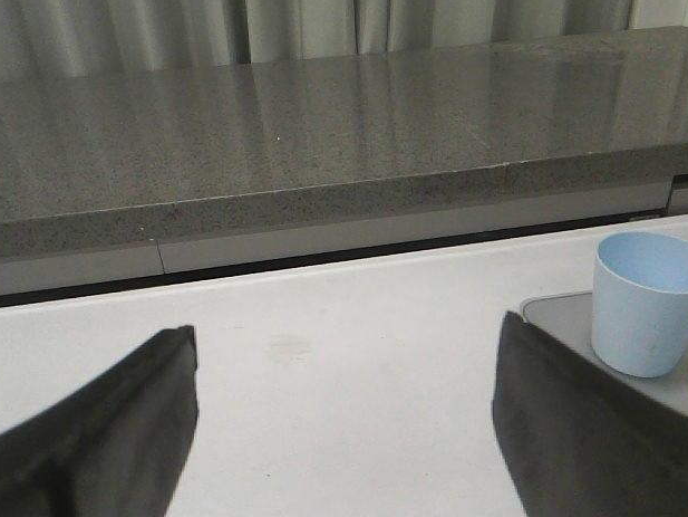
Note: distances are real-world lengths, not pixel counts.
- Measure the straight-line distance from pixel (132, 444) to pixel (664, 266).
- 40.3 cm
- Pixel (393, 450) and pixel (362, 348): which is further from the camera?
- pixel (362, 348)
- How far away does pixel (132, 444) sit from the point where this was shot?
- 8.7 cm
